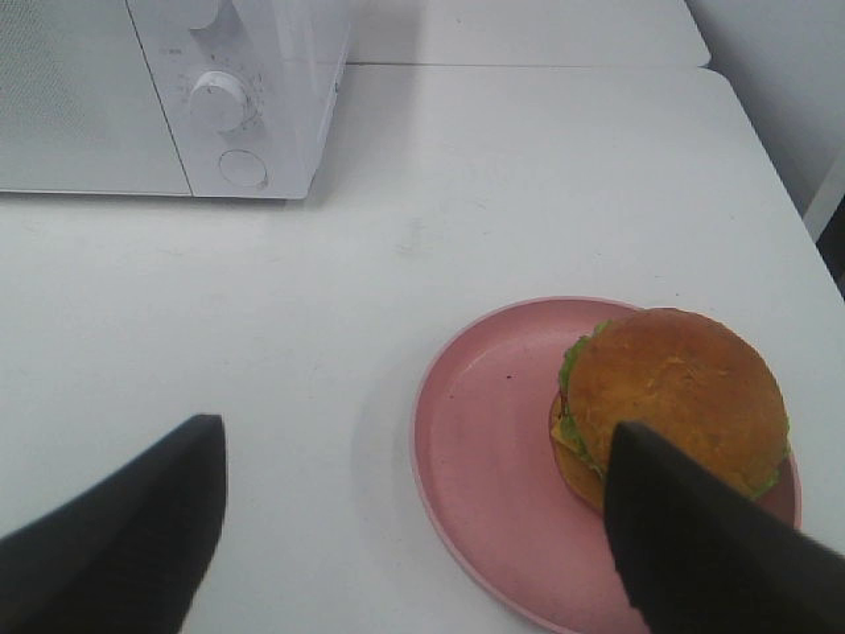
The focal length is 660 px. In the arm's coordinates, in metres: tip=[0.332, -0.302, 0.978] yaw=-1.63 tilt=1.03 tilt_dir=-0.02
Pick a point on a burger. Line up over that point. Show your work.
Burger: at (674, 398)
Spot straight below the gripper: below the image
Error right in the image ~ 0.107 m
Error up in the image ~ 0.092 m
Image right, in the arm's axes = (cos(yaw), sin(yaw)) = (cos(-1.63), sin(-1.63)) = (-0.059, -0.998)
Image up, in the arm's axes = (-sin(yaw), cos(yaw)) = (0.998, -0.059)
Move = error right * image right + error up * image up = 0.107 * (-0.059, -0.998) + 0.092 * (0.998, -0.059) = (0.086, -0.112) m
Goal = tip + move = (0.332, -0.302) + (0.086, -0.112) = (0.418, -0.414) m
Distance to move = sqrt(0.086**2 + (-0.112)**2) = 0.141 m
Already lined up (within 0.02 m)? 0.141 >= 0.02, so no
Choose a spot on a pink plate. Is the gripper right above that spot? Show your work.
Pink plate: at (482, 437)
Spot straight below the gripper: below the image
Error right in the image ~ 0.030 m
Error up in the image ~ 0.124 m
Image right, in the arm's axes = (cos(yaw), sin(yaw)) = (cos(-1.63), sin(-1.63)) = (-0.059, -0.998)
Image up, in the arm's axes = (-sin(yaw), cos(yaw)) = (0.998, -0.059)
Move = error right * image right + error up * image up = 0.030 * (-0.059, -0.998) + 0.124 * (0.998, -0.059) = (0.122, -0.037) m
Goal = tip + move = (0.332, -0.302) + (0.122, -0.037) = (0.454, -0.339) m
Distance to move = sqrt(0.122**2 + (-0.037)**2) = 0.127 m
Lined up (within 0.02 m)? 0.127 >= 0.02, so no
